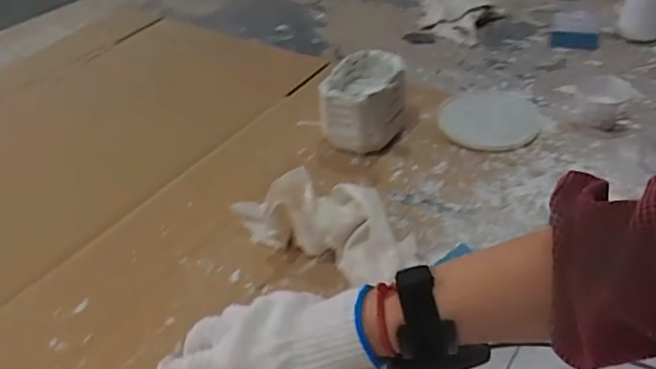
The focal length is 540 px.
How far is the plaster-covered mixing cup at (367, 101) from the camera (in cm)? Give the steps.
Edges: (362, 50), (362, 154)
Real size ≈ 12.7 cm
Apparent size = 154 − 50 = 104 px
Distance = focal length × real size ÷ apparent size = 540 × 12.7 ÷ 104 = 65.9 cm
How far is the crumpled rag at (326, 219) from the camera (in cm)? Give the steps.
Edges: (266, 195), (419, 262)
Real size ≈ 15.9 cm
Apparent size = √((419 − 266)² + (262 − 195)²) = 167 px
Distance = focal length × real size ÷ apparent size = 540 × 15.9 ÷ 167 = 51.4 cm
